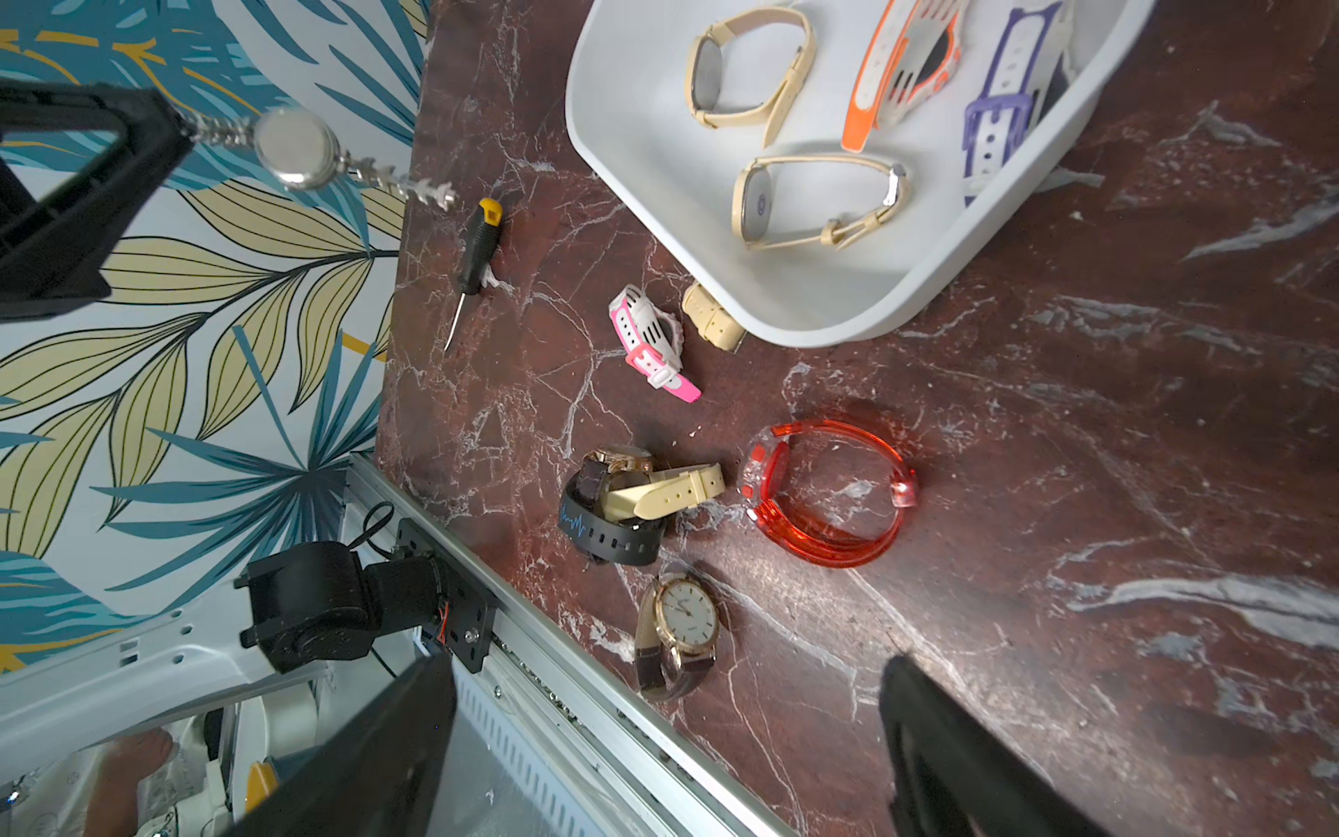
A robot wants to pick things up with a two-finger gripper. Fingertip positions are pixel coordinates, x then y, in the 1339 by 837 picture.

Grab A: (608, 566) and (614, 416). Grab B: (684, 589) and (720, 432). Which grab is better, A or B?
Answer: A

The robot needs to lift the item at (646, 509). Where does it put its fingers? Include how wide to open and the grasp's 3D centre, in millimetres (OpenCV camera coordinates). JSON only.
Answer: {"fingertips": [[633, 569], [646, 437]], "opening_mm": 74, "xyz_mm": [-10, 51, 280]}

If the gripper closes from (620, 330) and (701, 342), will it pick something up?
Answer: Yes

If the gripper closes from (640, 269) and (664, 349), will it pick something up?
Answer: No

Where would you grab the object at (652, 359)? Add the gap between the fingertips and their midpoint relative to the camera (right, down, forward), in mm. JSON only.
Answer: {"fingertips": [[658, 403], [672, 284]], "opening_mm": 71, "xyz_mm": [5, -40, 299]}

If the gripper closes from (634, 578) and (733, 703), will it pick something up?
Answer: Yes

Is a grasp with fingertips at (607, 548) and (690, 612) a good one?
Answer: No

